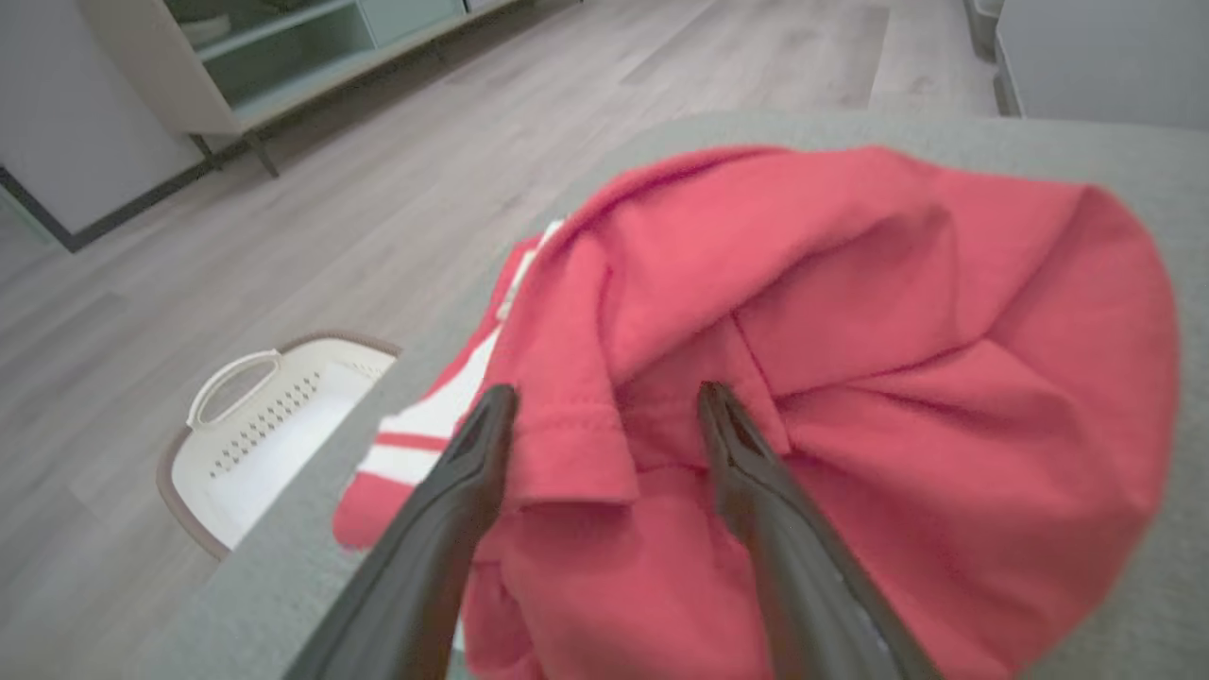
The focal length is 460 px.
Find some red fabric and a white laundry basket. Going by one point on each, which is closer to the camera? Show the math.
Red fabric: at (921, 305), depth ≈ 9.3 cm
White laundry basket: at (220, 437), depth ≈ 51.3 cm
Depths: 9.3 < 51.3
Closer: red fabric
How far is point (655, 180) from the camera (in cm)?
12.3
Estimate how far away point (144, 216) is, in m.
1.302
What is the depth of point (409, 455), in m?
0.112
